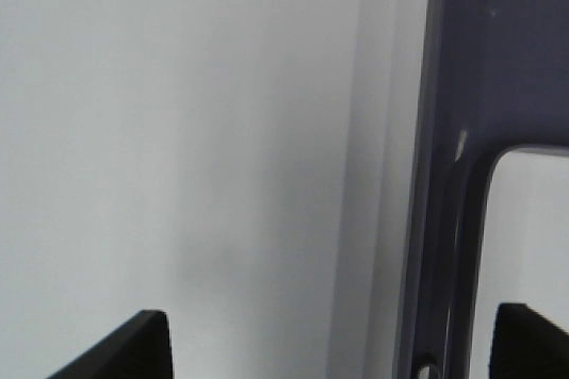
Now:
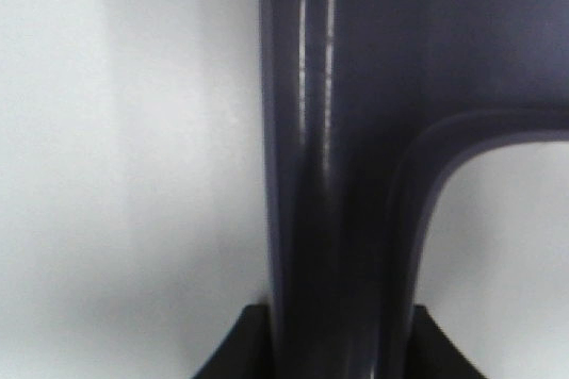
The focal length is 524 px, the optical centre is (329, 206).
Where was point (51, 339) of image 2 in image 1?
[286, 241]
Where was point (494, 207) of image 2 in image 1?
[491, 203]
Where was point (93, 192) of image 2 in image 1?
[320, 173]
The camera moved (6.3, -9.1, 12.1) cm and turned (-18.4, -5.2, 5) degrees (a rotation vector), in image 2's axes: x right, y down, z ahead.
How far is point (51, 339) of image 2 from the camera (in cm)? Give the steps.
In image 1: (286, 241)
Lens distortion: small
With the camera's turn undone = (286, 241) rotated by (18.4, 5.2, -5) degrees = (329, 72)
Parallax in x = 329 - 51 = 278 px
Pixels from centre = 329 - 329 = 0 px
Depth = (focal length × move right - pixels from centre × move ahead) / parallax = (524 × 6.3 - 0 × 12.1) / 278 = (3301.2 - 0) / 278 = 3301.2 / 278 = 11.9 cm
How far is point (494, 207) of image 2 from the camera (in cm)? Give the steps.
In image 1: (491, 203)
Lens distortion: small
With the camera's turn undone = (491, 203) rotated by (18.4, 5.2, -5) degrees = (548, 7)
Parallax in y = 7 - 207 = -200 px
Pixels from centre = 7 - 206 = -199 px
Depth = (focal length × move down - pixels from centre × move ahead) / parallax = (524 × (-9.1) - (-199) × 12.1) / (-200) = (-4768.4 - (-2407.9)) / (-200) = -2360.5 / (-200) = 11.8 cm
